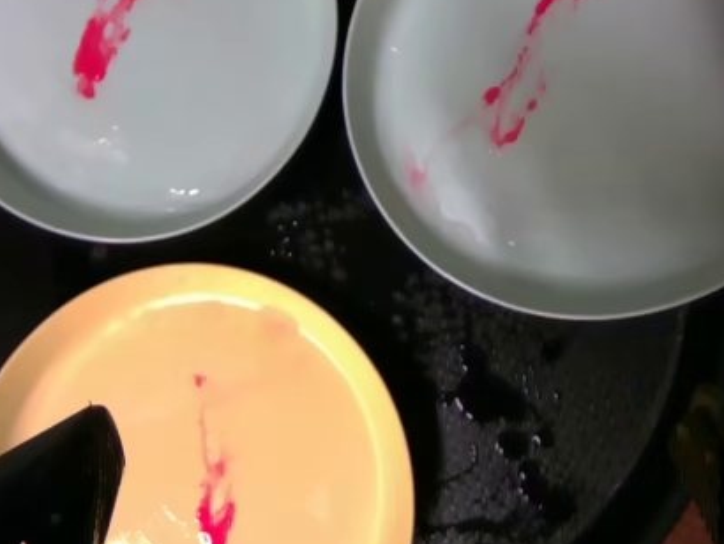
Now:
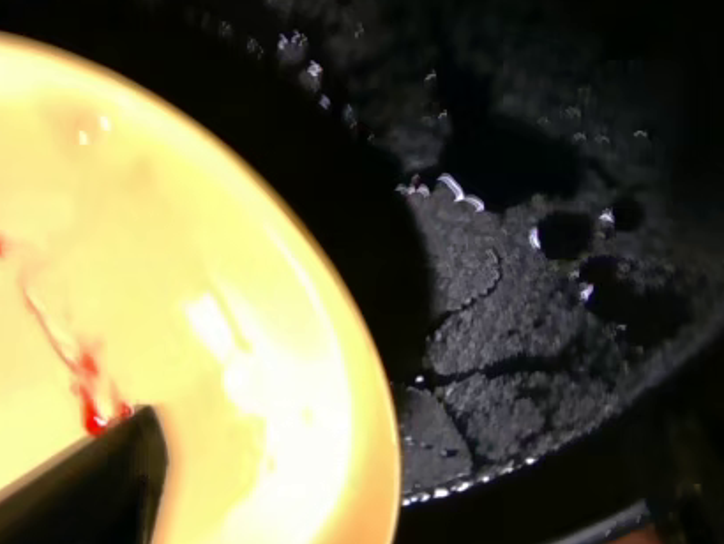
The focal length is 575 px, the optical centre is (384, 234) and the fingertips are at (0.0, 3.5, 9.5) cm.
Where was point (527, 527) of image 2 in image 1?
out of view
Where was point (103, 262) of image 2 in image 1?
[258, 404]
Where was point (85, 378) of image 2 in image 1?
[213, 477]
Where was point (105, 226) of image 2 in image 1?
[267, 384]
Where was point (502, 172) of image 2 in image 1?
[486, 401]
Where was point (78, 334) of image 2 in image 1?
[222, 447]
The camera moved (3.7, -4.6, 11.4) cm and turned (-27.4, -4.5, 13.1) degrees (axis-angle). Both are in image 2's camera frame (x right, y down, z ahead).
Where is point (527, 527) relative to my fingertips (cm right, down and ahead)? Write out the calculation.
In image 1: out of view, so can't triangulate
Depth ≈ 15.4 cm
Right of the camera = (x - centre x) * depth / focal length = (527 - 384) * 15.4 / 575 = 3.8 cm
Down from the camera = (y - centre y) * depth / focal length = (527 - 234) * 15.4 / 575 = 7.8 cm
Offset = (right, down, depth) - fingertips = (3.8, 7.8, 15.4) - (0.0, 3.5, 9.5) = (3.8, 4.3, 5.9) cm
Between the fingers? no
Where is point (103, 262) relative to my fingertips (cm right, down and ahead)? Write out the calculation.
In image 1: (258, 404)
Lens distortion: small
With the camera's turn undone = (258, 404) rotated by (27.4, 4.5, -13.1) degrees = (317, 143)
Shift in x = 317 - 103 = 214 px
Pixels from centre = 317 - 384 = -67 px
Depth = (focal length * move right - pixels from centre * move ahead) / shift = (575 * 3.7 - (-67) * 11.4) / 214 = (2127.5 - (-763.8)) / 214 = 2891.3 / 214 = 13.5 cm
Right of the camera = (x - centre x) * depth / focal length = (103 - 384) * 13.5 / 575 = -6.6 cm
Down from the camera = (y - centre y) * depth / focal length = (262 - 234) * 13.5 / 575 = 0.7 cm
Offset = (right, down, depth) - fingertips = (-6.6, 0.7, 13.5) - (0.0, 3.5, 9.5) = (-6.6, -2.8, 4.0) cm
Between the fingers? no
